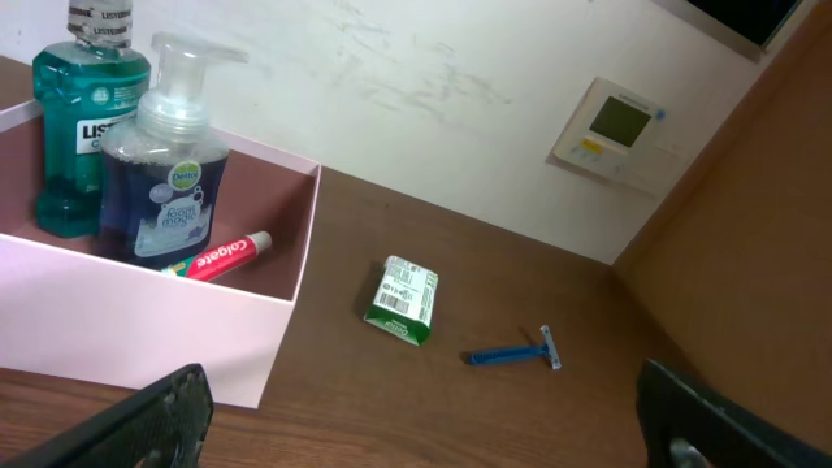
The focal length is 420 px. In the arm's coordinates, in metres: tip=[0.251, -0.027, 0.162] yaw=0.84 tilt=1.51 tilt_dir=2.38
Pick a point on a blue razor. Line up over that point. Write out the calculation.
Blue razor: pixel (518, 352)
Going straight down, the gripper lands: below the image
Offset right in the image ≈ 0.183 m
Offset up in the image ≈ 0.243 m
Image right, in the arm's axes = (cos(yaw), sin(yaw)) = (cos(0.84), sin(0.84)) = (0.667, 0.745)
Image up, in the arm's axes = (-sin(yaw), cos(yaw)) = (-0.745, 0.667)
Move = offset right × image right + offset up × image up = 0.183 × (0.667, 0.745) + 0.243 × (-0.745, 0.667) = (-0.059, 0.298) m
Target = tip + move = (0.251, -0.027) + (-0.059, 0.298) = (0.192, 0.271) m
Length of the move = √((-0.059)² + 0.298²) = 0.304 m
Lined up before the move (within 0.02 m)? 0.304 ≥ 0.02, so no
